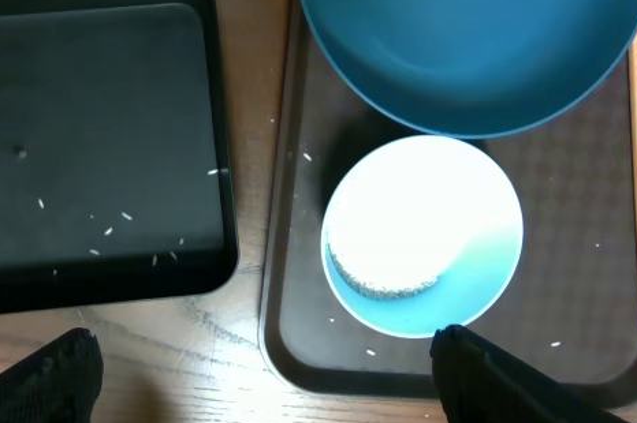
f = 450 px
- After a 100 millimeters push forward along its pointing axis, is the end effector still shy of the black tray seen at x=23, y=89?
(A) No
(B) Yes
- B
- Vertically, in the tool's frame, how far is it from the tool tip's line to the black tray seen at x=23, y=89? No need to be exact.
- up 9 millimeters
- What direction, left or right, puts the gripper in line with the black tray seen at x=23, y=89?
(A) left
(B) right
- A
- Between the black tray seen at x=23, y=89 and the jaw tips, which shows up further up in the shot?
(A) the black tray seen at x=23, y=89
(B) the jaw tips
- A
